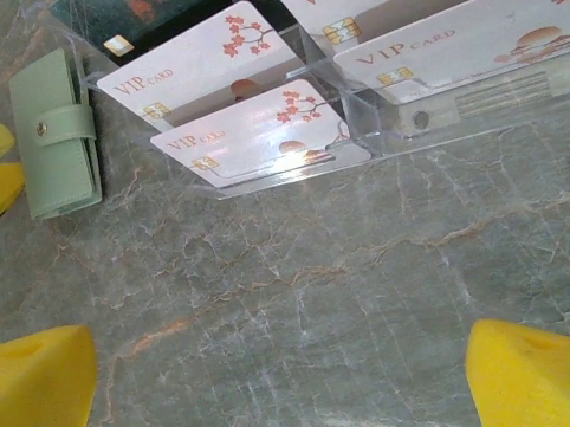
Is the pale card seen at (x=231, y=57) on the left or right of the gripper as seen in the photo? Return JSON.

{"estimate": "left"}

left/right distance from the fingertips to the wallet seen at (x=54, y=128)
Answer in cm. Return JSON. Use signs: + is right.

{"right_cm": -14.6}

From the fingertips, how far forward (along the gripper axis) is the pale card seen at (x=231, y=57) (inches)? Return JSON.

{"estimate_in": 4.1}

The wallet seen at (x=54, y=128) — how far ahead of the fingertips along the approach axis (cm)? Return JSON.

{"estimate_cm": 21.4}

